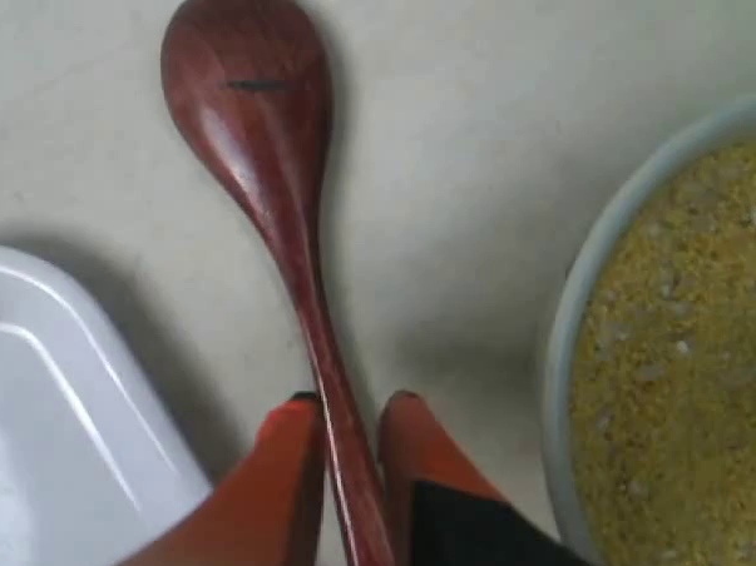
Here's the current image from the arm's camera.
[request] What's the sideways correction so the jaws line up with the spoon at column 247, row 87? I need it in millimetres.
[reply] left: 25 millimetres
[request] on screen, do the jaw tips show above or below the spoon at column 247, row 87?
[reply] below
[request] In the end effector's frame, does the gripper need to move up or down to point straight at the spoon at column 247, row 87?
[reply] up
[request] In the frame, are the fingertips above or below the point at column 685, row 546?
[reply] above
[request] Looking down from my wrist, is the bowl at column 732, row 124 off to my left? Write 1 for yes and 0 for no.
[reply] 0
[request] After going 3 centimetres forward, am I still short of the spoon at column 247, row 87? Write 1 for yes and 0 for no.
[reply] 1
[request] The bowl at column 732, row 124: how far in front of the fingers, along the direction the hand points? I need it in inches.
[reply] roughly 0.7 inches
